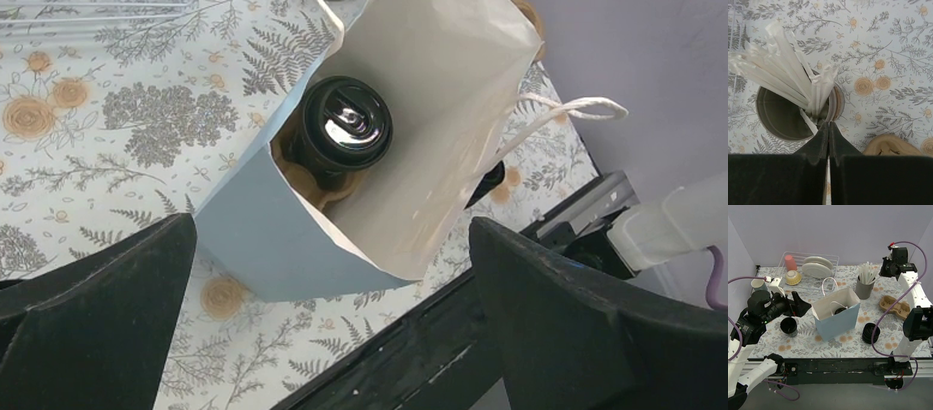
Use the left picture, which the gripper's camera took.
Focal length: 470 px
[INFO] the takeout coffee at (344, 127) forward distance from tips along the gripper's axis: 0.211 meters
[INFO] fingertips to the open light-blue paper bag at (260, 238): 0.167 meters
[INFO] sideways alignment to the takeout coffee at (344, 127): 0.009 meters right
